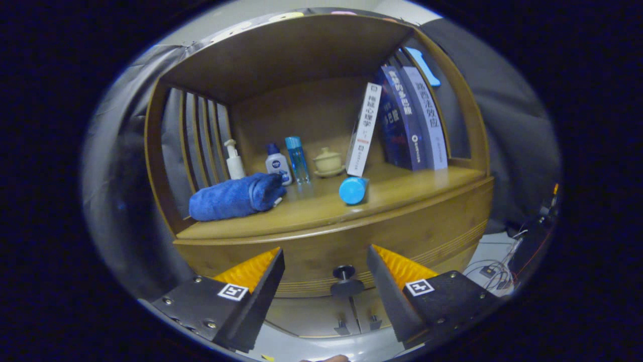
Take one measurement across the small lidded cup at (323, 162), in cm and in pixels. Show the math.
Actual size ≈ 7.0 cm
Endpoints: (314, 165), (341, 158)
Size in pixels = √((341 - 314)² + (165 - 158)²) = 28 px
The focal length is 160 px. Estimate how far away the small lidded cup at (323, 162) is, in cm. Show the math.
Depth = focal length × actual size / size in pixels = 160 × 7.0 / 28 = 40.0 cm
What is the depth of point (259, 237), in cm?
17.3
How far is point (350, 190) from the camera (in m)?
0.191
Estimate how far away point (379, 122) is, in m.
0.420
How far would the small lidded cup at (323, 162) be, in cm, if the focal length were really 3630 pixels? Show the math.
Depth = focal length × actual size / size in pixels = 3630 × 7.0 / 28 = 907.5 cm
